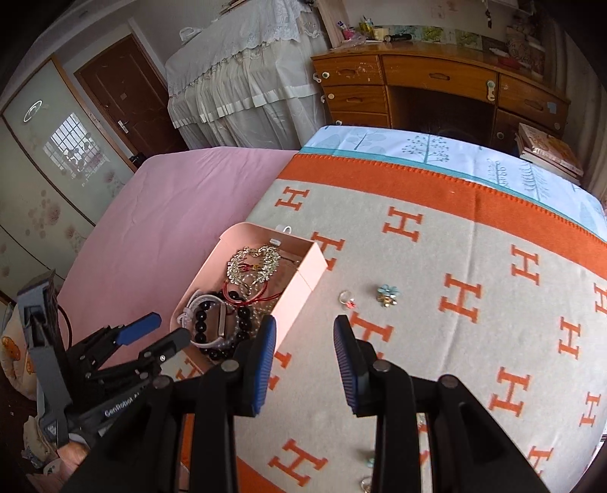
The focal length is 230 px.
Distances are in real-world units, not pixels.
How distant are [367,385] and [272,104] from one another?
136.1 cm

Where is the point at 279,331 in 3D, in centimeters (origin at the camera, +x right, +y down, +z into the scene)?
(-2.6, 7.2, 23.0)

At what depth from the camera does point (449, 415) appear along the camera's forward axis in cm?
4.9

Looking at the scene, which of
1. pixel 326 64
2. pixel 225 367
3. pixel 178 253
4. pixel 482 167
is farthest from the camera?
pixel 326 64

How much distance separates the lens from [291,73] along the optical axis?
2.904 feet

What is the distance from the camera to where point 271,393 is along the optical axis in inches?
8.44

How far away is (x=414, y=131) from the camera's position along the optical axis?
1.019 metres

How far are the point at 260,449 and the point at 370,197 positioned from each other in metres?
0.340

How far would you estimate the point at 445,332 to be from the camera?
0.189 metres

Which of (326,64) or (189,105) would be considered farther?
(189,105)

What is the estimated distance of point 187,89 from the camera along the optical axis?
1278mm

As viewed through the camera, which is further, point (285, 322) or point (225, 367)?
point (285, 322)

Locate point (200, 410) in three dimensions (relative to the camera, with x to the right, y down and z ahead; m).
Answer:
(-0.031, 0.044, 0.053)

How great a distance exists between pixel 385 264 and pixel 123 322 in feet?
2.481

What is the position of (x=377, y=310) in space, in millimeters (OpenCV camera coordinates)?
(75, 51, 226)

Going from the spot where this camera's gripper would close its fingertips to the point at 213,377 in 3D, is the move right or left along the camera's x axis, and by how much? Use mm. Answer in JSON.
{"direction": "left", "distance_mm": 33}

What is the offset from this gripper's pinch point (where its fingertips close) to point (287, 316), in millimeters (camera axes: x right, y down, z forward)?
(-19, 21, 105)

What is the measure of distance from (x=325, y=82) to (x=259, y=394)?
123.1 cm

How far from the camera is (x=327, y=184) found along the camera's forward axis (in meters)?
0.344

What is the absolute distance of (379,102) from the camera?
0.858 metres

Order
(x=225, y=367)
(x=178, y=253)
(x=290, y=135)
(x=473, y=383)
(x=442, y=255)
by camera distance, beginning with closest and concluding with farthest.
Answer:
(x=225, y=367)
(x=473, y=383)
(x=442, y=255)
(x=178, y=253)
(x=290, y=135)

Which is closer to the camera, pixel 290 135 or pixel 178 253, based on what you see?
pixel 178 253

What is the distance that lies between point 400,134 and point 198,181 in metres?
0.714

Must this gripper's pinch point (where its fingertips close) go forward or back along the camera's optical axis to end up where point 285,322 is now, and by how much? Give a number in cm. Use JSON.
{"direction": "forward", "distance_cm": 10.5}

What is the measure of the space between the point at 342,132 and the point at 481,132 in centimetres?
94.2

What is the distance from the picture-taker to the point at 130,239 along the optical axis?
2.605 ft

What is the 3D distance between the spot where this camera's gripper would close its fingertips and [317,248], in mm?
121
